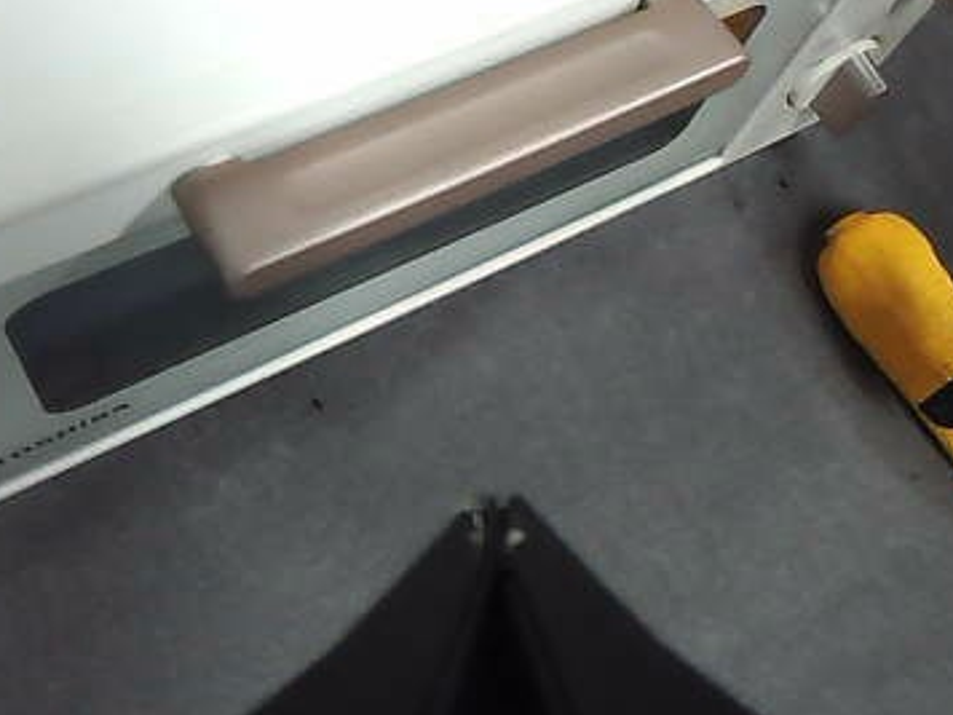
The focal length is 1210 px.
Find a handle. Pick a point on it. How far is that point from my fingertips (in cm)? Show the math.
Where the fingertips would meet: pixel (506, 585), depth ≈ 12.3 cm
Handle: pixel (277, 218), depth ≈ 25.2 cm
Ahead = object depth − fingertip depth = 25.2 − 12.3 = 12.9 cm
Right of the fingertips ≈ -4.7 cm
Down from the fingertips ≈ -4.5 cm
Total distance = √(ahead² + right² + down²) = √(12.9² + (-4.7)² + (-4.5)²) = 14.4 cm
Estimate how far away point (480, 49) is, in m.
0.268
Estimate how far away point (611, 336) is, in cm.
47.0
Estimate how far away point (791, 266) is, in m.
0.497
